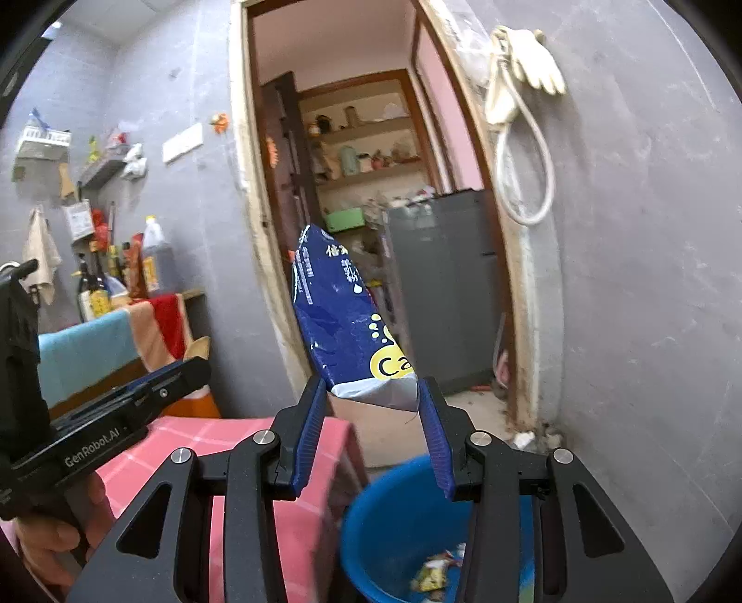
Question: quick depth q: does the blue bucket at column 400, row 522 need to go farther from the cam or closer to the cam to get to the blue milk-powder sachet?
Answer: Closer

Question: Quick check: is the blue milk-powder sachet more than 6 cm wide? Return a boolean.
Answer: False

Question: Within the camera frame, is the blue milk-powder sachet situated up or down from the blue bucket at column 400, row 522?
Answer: Up

